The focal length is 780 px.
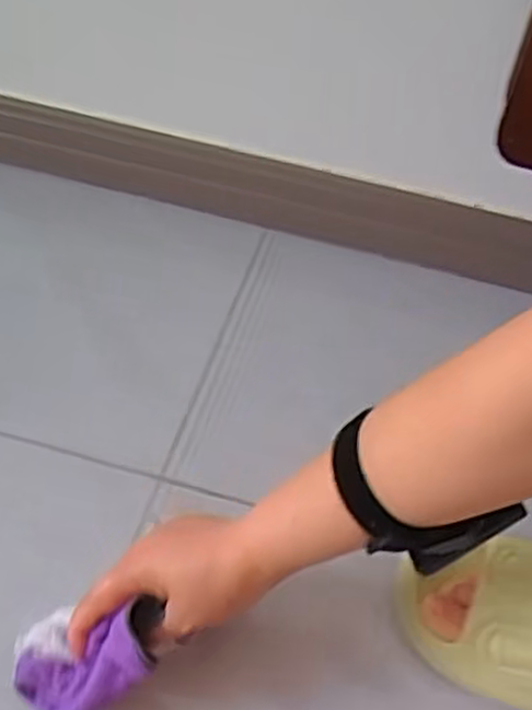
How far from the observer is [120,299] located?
2.472 feet

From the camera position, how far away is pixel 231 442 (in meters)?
0.661

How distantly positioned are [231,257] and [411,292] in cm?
18.3

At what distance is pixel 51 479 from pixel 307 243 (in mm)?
361

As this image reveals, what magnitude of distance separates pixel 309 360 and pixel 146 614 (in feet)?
1.055

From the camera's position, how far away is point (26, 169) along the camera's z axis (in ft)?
2.765

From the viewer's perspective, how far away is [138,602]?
0.458 metres

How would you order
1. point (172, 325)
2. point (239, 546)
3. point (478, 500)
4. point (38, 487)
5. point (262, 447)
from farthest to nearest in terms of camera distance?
1. point (172, 325)
2. point (262, 447)
3. point (38, 487)
4. point (239, 546)
5. point (478, 500)

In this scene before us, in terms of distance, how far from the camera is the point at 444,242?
769 mm

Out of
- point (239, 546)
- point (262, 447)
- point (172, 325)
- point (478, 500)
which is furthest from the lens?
point (172, 325)

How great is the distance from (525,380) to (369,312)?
0.471 meters

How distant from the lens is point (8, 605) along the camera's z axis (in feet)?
1.770

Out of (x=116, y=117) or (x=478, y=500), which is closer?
(x=478, y=500)

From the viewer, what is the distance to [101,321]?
2.422 ft

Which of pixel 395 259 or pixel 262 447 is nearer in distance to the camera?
pixel 262 447

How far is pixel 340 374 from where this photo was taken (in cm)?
71.8

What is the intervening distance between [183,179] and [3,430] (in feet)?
1.049

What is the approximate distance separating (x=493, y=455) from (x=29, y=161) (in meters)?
0.664

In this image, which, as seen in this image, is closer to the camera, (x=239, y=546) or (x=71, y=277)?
(x=239, y=546)

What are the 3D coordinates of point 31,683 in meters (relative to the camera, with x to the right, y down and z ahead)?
(-0.153, 0.213, 0.489)

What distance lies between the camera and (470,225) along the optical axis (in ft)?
2.472

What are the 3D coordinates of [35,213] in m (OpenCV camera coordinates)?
(-0.232, -0.141, 0.800)

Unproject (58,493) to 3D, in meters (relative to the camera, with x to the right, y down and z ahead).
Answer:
(-0.162, 0.108, 0.598)
